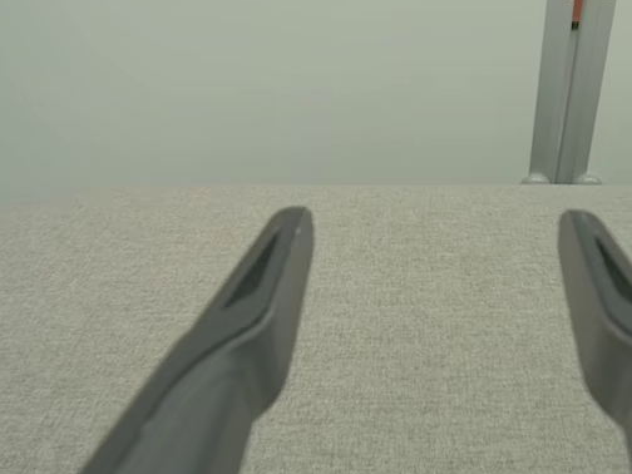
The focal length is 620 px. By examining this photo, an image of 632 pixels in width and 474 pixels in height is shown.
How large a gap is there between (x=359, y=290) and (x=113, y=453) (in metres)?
0.287

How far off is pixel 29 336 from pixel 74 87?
0.524m

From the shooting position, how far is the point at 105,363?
324 millimetres

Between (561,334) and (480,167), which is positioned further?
(480,167)

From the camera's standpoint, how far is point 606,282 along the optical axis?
0.274ft

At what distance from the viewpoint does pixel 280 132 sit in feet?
2.585

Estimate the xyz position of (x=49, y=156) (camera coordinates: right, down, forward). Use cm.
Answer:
(-34.2, -10.8, 84.9)

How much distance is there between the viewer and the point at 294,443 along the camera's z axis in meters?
0.267

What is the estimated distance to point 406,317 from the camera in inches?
12.81

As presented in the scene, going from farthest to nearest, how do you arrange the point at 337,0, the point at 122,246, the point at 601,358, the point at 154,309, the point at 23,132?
the point at 23,132 > the point at 337,0 > the point at 122,246 > the point at 154,309 > the point at 601,358

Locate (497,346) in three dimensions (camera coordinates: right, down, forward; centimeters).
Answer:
(9.1, 5.4, 29.9)

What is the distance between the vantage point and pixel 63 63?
0.778 meters

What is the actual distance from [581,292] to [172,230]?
14.74 inches

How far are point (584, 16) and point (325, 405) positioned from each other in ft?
1.930

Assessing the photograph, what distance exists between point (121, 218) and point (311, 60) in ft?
1.191

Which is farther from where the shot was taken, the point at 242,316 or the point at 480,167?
the point at 480,167

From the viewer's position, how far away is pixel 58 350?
338 millimetres

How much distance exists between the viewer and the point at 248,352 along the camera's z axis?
8.1cm

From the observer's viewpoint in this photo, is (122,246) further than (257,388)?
Yes

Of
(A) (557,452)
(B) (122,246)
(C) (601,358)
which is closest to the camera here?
(C) (601,358)

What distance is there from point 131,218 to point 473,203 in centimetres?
24.7

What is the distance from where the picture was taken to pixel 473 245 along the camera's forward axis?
382 millimetres

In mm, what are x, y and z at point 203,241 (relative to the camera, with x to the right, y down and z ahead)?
(-71, 2, 419)
